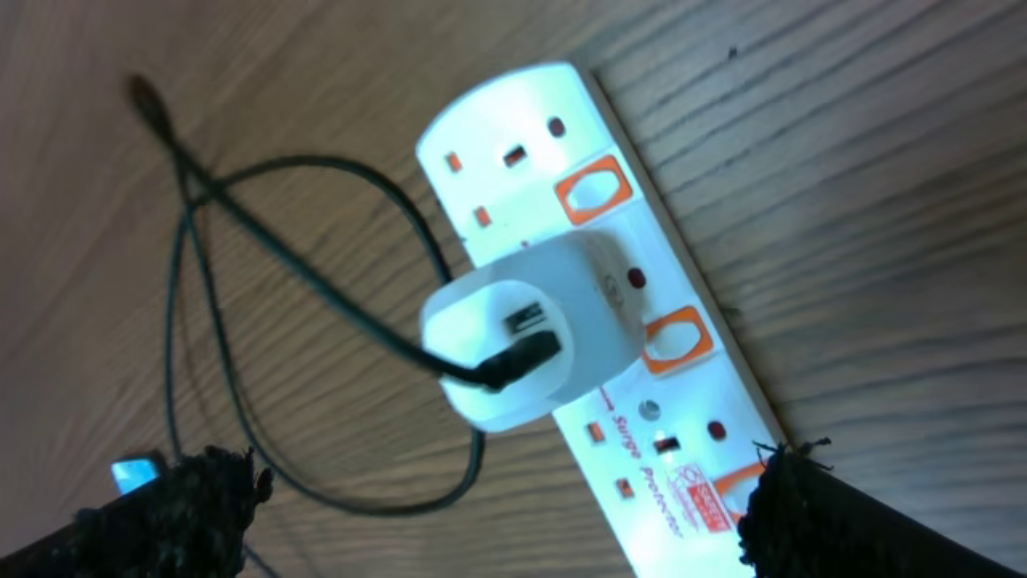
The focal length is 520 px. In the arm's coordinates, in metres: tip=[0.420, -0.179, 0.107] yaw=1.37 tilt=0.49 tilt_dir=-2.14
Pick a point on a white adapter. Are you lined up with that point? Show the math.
White adapter: pixel (551, 288)
Going straight down, the gripper lands at: (601, 368)
Gap right in the picture ≈ -0.015 m
Gap up in the picture ≈ 0.022 m
Picture right, in the arm's axes = (cos(yaw), sin(yaw)) = (cos(1.37), sin(1.37)) = (0.199, 0.980)
Picture up, in the arm's axes = (-sin(yaw), cos(yaw)) = (-0.980, 0.199)
Move = gap right × picture right + gap up × picture up = -0.015 × (0.199, 0.980) + 0.022 × (-0.980, 0.199) = (-0.025, -0.010) m
Goal = tip + move = (0.420, -0.179) + (-0.025, -0.010) = (0.395, -0.189) m
Distance to move = √((-0.025)² + (-0.010)²) = 0.027 m
Lined up (within 0.02 m)? 0.027 ≥ 0.02, so no
